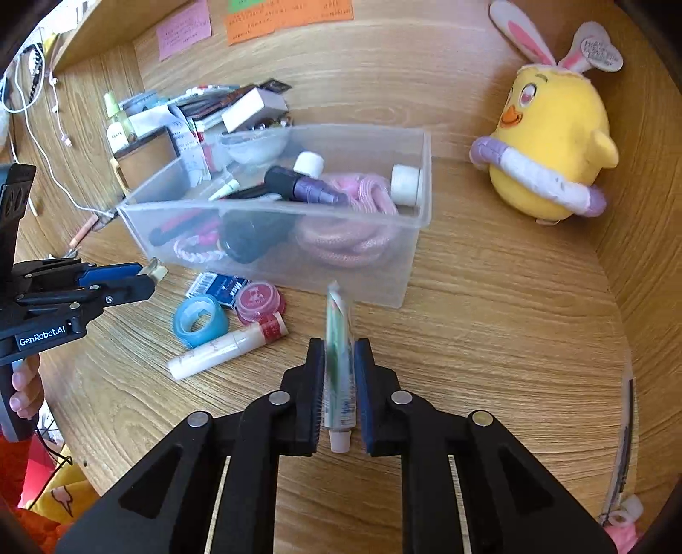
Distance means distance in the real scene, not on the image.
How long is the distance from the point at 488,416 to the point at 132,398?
0.690 feet

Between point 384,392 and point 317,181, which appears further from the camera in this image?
point 317,181

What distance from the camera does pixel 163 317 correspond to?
0.18 meters

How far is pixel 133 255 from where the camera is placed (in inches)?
9.93

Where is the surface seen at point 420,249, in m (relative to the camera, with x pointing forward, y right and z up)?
(0.207, 0.069, 0.027)

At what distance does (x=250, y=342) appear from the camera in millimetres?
150

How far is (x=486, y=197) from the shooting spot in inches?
10.04

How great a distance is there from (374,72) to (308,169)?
0.19m

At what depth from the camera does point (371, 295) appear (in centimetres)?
16.7

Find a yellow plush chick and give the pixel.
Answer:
[550, 141]

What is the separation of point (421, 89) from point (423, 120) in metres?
0.05

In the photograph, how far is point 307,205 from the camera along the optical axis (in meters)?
0.13

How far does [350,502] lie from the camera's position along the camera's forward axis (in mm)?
94

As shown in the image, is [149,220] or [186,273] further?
[186,273]

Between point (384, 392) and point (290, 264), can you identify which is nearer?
point (384, 392)

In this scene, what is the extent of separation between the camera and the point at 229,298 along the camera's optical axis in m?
0.18

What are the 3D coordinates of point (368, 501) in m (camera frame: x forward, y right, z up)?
(0.093, 0.016, -0.106)

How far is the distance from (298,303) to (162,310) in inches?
4.84
